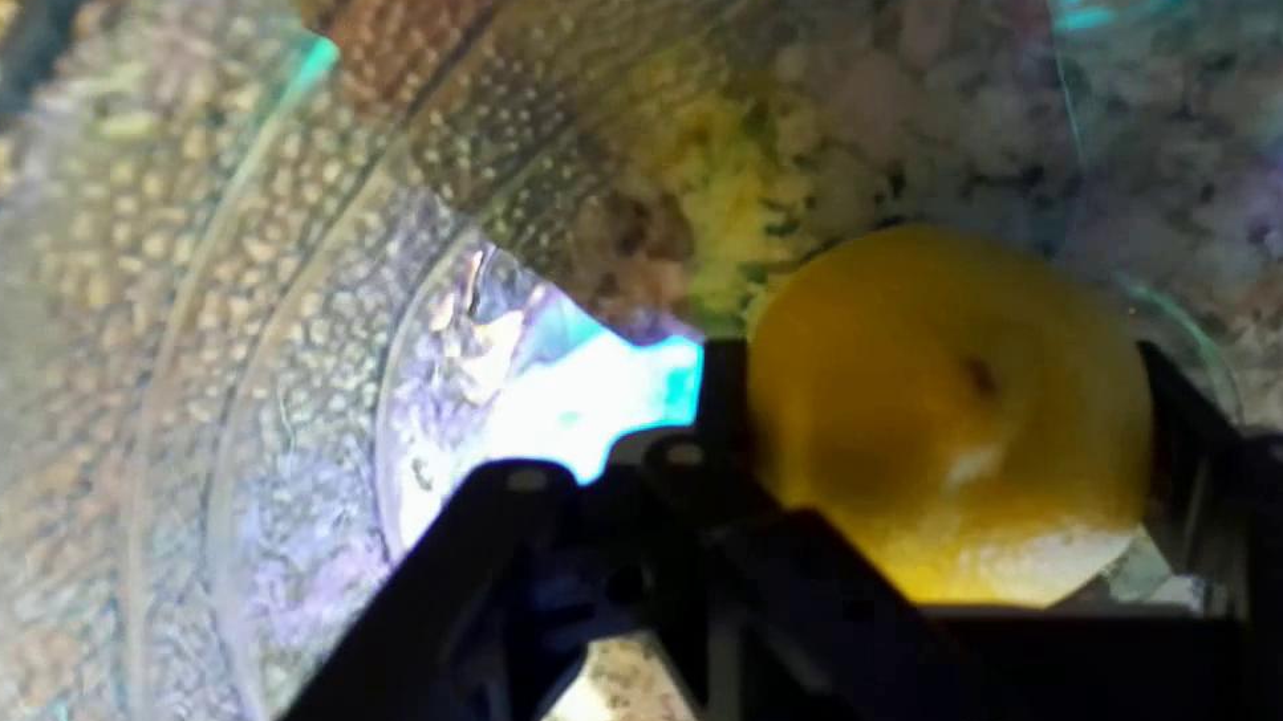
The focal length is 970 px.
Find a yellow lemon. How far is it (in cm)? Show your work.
Position in the image: (933, 302)
Edge pixels: (750, 410), (1151, 420)
Size in pixels = √((1151 - 750)² + (420 - 410)²) = 401 px
Actual size ≈ 5.8 cm
Distance from the camera = focal length × actual size / size in pixels = 970 × 5.8 / 401 = 14.0 cm
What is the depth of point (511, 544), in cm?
10.3
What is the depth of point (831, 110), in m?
0.18
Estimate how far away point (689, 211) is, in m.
0.18
